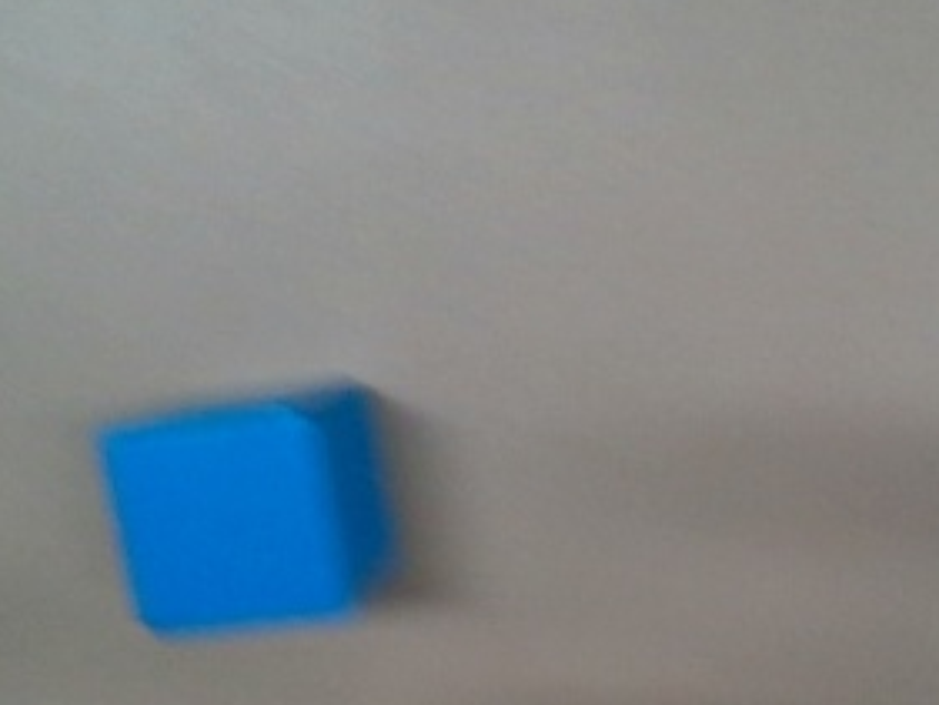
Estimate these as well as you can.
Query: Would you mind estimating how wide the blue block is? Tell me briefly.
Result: The real width of the blue block is roughly 6.6 cm.
